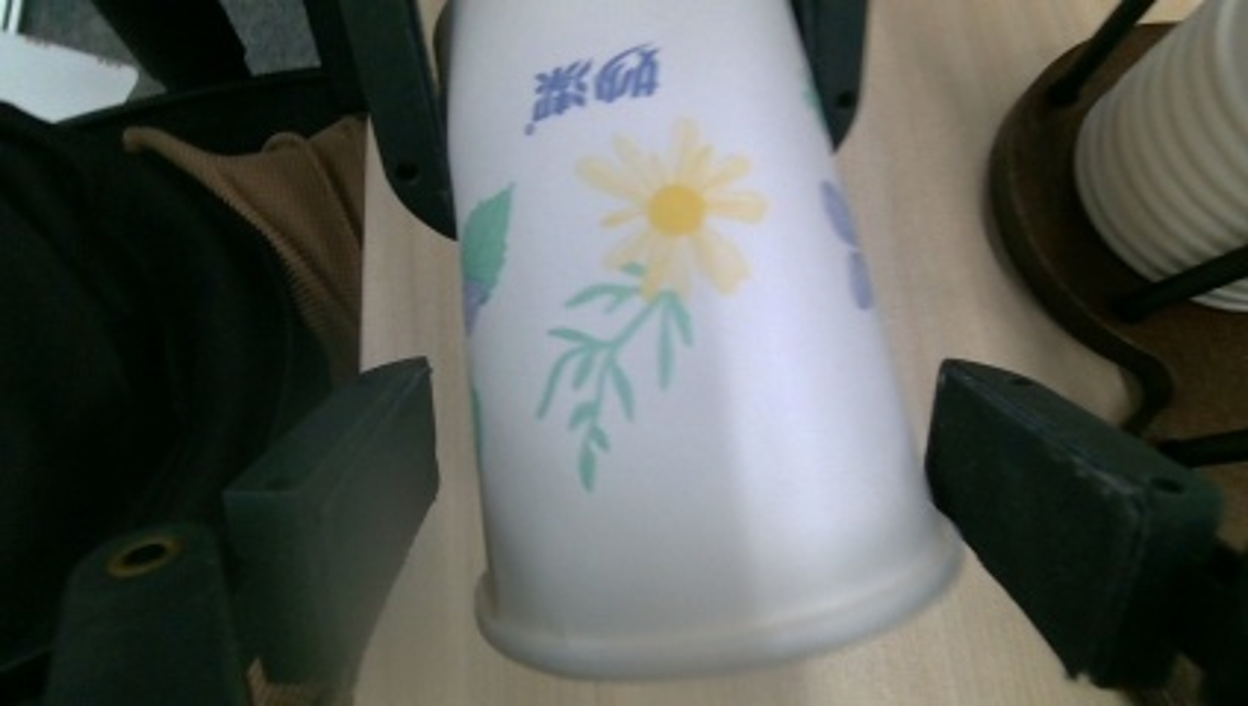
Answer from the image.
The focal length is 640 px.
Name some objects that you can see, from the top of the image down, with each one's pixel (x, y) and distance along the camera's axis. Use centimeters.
- white ribbed cup: [1164, 154], 14.3 cm
- brown mesh fabric: [304, 195], 28.4 cm
- black fabric bag: [154, 345], 23.2 cm
- white ribbed cup: [699, 445], 6.4 cm

